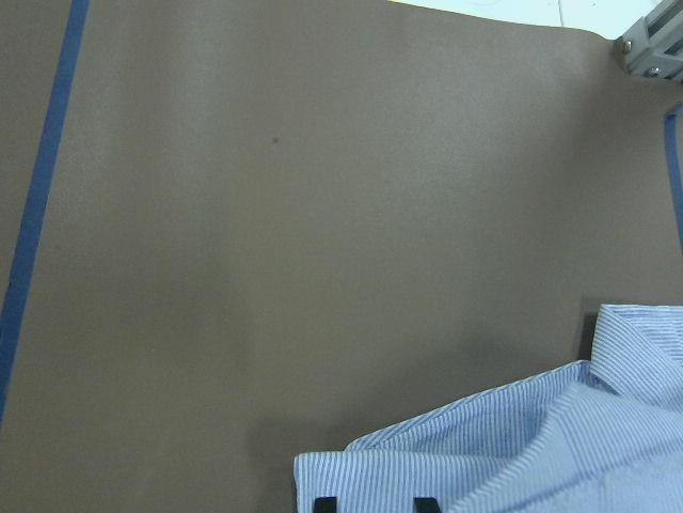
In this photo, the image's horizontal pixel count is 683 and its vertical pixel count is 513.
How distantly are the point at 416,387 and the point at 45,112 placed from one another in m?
0.25

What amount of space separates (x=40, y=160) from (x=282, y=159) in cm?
12.8

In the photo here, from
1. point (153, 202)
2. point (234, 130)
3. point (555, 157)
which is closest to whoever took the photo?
point (153, 202)

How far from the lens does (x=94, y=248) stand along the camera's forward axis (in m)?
0.25

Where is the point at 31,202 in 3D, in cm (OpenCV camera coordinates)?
(-16.0, -2.9, 25.5)

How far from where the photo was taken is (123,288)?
0.25 metres

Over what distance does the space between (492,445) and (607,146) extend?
216mm

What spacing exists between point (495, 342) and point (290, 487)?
0.14m

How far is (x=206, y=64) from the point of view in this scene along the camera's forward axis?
296mm

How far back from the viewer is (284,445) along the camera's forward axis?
247 millimetres

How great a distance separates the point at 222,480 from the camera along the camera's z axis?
9.33 inches

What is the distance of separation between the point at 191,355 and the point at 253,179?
0.10 metres

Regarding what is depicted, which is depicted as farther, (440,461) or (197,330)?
(197,330)

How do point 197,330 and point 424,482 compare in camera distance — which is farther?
point 197,330

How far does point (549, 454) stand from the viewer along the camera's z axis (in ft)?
0.74

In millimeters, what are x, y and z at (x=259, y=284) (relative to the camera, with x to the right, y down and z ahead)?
(-44, 14, 266)

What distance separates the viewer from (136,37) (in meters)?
0.29

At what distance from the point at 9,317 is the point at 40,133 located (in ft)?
0.33

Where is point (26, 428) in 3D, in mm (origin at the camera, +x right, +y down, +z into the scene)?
(-145, 77, 227)

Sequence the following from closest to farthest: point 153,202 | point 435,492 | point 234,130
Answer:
point 435,492
point 153,202
point 234,130

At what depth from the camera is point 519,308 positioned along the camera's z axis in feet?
0.96

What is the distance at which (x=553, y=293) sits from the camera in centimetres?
30.0

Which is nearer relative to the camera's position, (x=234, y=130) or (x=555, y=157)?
(x=234, y=130)
